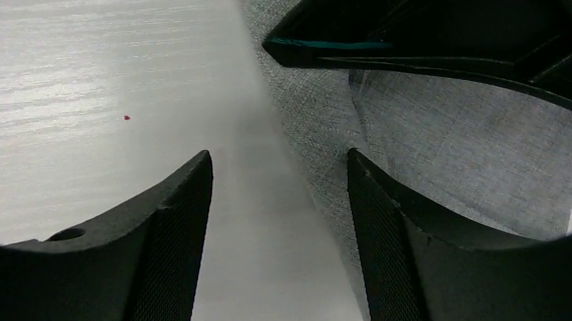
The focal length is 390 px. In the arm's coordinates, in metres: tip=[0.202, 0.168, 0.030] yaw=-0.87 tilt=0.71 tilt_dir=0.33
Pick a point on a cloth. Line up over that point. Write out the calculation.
Cloth: at (497, 154)
Spot straight below the gripper: (262, 142)
Gap right in the picture ≈ 0.124 m
Gap up in the picture ≈ -0.017 m
Picture right, in the arm's axes = (cos(yaw), sin(yaw)) = (cos(-0.87), sin(-0.87)) = (0.645, -0.764)
Picture up, in the arm's axes = (-sin(yaw), cos(yaw)) = (0.764, 0.645)
Move = gap right · picture right + gap up · picture up = 0.124 · (0.645, -0.764) + (-0.017) · (0.764, 0.645) = (0.067, -0.106) m
Goal = tip + move = (0.202, 0.168) + (0.067, -0.106) = (0.269, 0.062) m
Distance to move = √(0.067² + (-0.106)²) = 0.125 m
Lined up already (within 0.02 m)? 0.125 ≥ 0.02, so no
